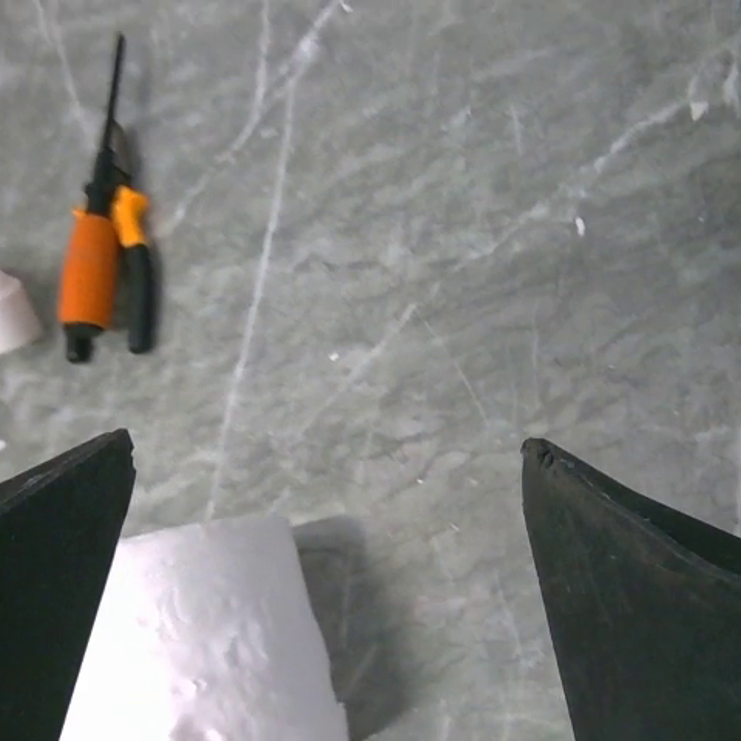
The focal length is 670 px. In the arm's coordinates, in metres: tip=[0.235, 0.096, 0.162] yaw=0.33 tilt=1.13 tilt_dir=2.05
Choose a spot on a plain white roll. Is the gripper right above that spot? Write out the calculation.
Plain white roll: pixel (206, 667)
Where the gripper would land: (447, 491)
Gap right in the image ≈ -0.063 m
Gap up in the image ≈ -0.060 m
Image right, in the arm's axes = (cos(yaw), sin(yaw)) = (cos(0.33), sin(0.33)) = (0.946, 0.324)
Image up, in the arm's axes = (-sin(yaw), cos(yaw)) = (-0.324, 0.946)
Move = gap right × image right + gap up × image up = -0.063 × (0.946, 0.324) + (-0.060) × (-0.324, 0.946) = (-0.040, -0.077) m
Goal = tip + move = (0.235, 0.096) + (-0.040, -0.077) = (0.195, 0.019) m
Distance to move = √((-0.040)² + (-0.077)²) = 0.087 m
Lined up (within 0.02 m)? 0.087 ≥ 0.02, so no
